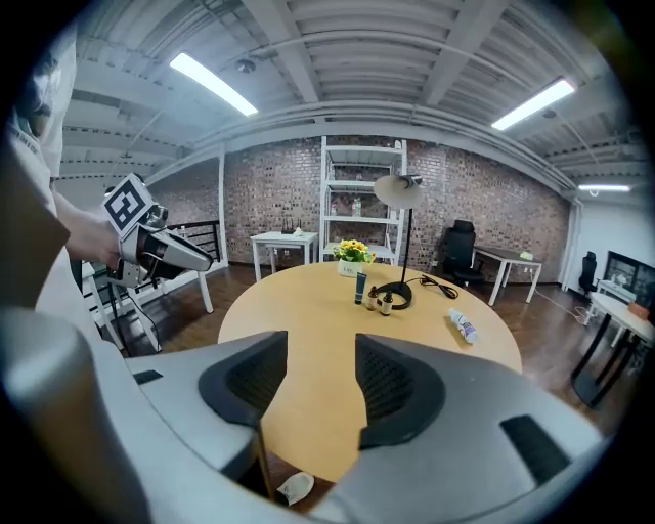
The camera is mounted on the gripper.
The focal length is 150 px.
Is pixel (302, 137) nearer to the point the photo was taken from than pixel (317, 264)?
Nope
Of pixel (250, 183) and pixel (199, 315), which sits deeper in the scene?
pixel (250, 183)
Does pixel (244, 247) appear deeper in the image than pixel (224, 291)?
Yep
Next, the distance between pixel (244, 247) and pixel (215, 284). Give it in meters. Just the number.
1.00
How far from pixel (199, 315) is pixel (224, 291) (meters)? Just the number.
0.63
what depth is pixel (215, 284) at
Give it in meters. Just the number.
2.25
Between pixel (250, 183) and pixel (317, 264), what's the distance (meters)? Just the number.
2.61
